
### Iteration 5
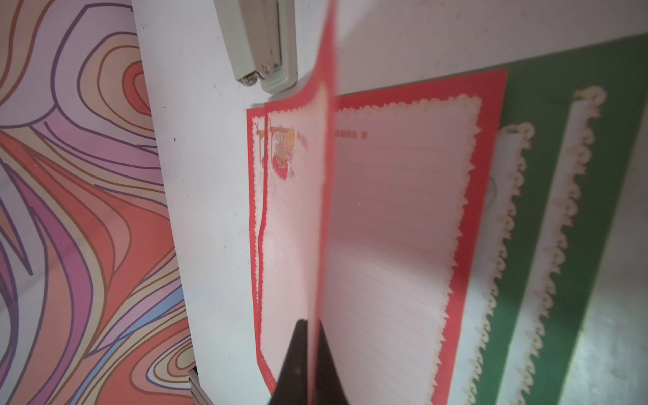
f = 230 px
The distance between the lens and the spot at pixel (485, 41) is 0.091 meters.

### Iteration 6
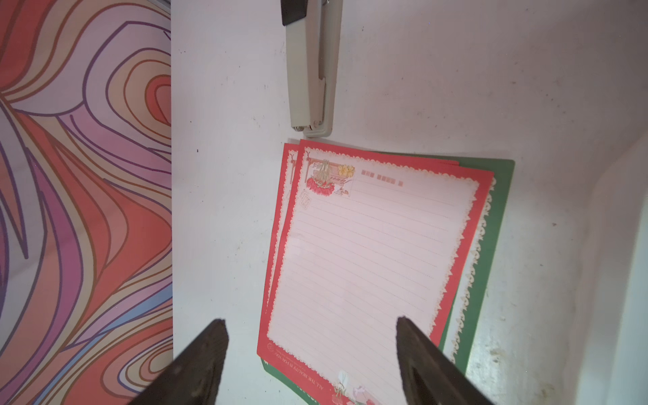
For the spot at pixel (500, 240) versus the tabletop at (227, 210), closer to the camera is the spot at pixel (500, 240).
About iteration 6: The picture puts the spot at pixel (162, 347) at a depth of 0.483 meters.
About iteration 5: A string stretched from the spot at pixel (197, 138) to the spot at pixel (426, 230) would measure 0.283 meters.
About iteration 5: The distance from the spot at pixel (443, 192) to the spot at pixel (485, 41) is 0.059 meters.
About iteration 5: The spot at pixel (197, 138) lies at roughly 0.287 meters from the camera.
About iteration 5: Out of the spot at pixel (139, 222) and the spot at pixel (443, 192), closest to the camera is the spot at pixel (443, 192).
